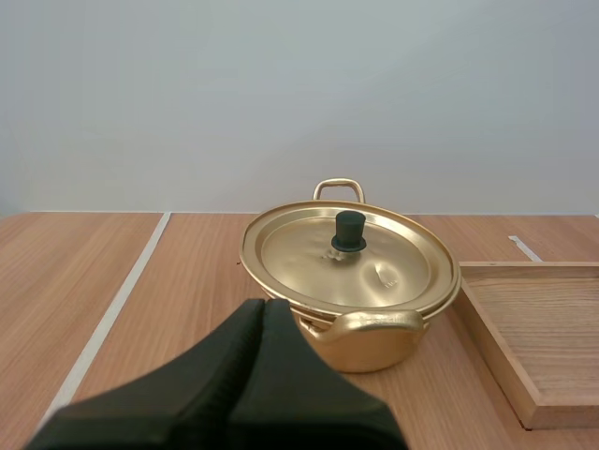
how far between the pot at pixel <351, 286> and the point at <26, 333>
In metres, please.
0.267
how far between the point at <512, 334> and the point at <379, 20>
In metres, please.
0.334
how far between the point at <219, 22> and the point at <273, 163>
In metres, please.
0.166
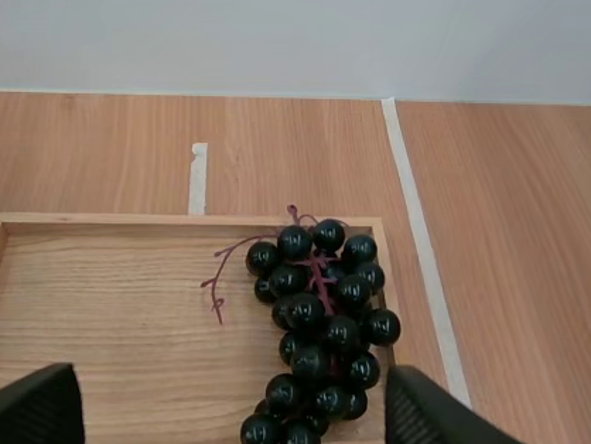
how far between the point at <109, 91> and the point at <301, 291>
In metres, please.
0.262
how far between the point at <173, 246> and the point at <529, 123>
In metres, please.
0.330
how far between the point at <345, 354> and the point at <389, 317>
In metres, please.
0.031
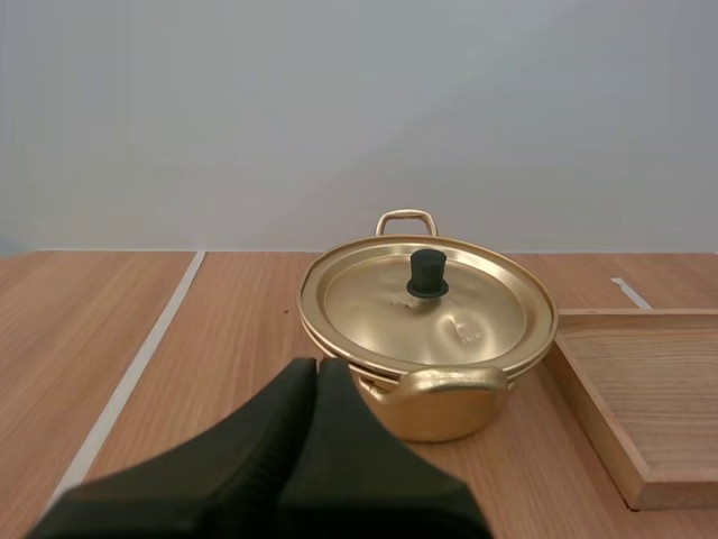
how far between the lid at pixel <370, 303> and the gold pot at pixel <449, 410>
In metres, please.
0.084
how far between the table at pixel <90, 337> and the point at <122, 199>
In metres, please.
0.167
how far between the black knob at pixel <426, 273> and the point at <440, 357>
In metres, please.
0.060
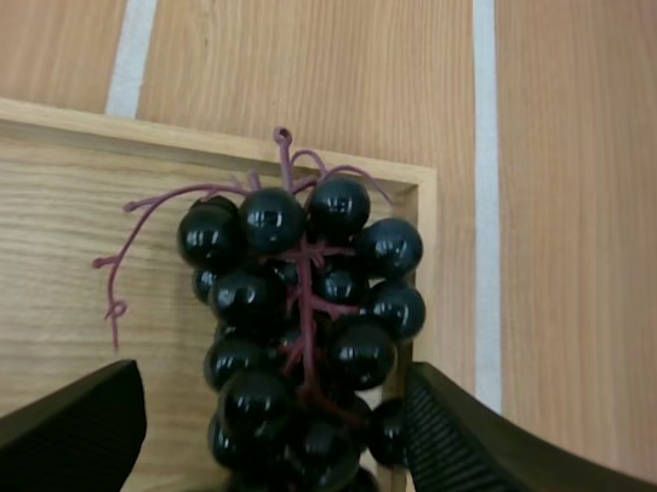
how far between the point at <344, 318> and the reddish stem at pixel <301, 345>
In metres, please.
0.016
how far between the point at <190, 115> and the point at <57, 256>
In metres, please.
0.077
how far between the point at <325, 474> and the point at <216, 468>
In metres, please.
0.061
